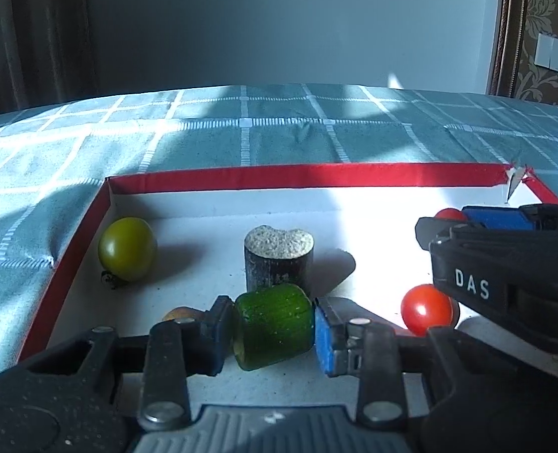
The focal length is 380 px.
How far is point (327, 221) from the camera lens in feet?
0.81

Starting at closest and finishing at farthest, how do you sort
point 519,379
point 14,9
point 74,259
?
point 519,379 → point 74,259 → point 14,9

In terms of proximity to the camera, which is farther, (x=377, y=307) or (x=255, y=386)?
(x=377, y=307)

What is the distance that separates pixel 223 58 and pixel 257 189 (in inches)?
35.32

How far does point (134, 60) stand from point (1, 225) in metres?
0.98

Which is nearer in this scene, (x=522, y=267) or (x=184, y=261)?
(x=522, y=267)

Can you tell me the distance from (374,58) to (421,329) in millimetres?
943

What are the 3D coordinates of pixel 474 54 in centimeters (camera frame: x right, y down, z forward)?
(54.3, -47.1, 85.2)

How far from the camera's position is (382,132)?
0.38 metres

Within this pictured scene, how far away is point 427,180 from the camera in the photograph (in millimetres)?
256

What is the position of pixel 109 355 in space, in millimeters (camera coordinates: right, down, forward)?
(-41, 32, 80)

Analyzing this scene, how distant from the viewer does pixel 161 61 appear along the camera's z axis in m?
1.02

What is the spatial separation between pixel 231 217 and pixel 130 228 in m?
0.08

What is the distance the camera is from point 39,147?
351mm

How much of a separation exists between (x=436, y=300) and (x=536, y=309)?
0.303 ft

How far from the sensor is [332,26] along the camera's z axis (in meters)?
0.90

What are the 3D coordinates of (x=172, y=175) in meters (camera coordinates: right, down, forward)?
(-0.070, -0.033, 0.237)

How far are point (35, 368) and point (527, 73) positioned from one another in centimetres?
108.2

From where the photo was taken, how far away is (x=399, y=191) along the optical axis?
0.26 metres

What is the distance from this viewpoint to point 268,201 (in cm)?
24.9

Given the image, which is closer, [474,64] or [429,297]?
[429,297]

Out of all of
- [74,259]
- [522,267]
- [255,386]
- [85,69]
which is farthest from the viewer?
[85,69]

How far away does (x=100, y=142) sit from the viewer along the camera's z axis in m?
0.35
